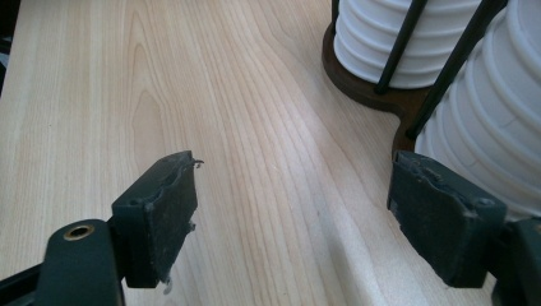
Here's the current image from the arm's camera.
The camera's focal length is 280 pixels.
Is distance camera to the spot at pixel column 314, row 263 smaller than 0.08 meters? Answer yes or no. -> No
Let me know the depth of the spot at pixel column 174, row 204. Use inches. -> Roughly 3.1 inches
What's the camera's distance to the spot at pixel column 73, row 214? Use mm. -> Roughly 182 millimeters
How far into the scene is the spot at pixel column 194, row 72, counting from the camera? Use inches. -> Roughly 9.0 inches
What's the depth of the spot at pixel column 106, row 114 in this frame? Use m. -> Roughly 0.218 meters
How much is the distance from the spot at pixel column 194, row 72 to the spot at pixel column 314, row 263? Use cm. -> Roughly 17.2 centimeters
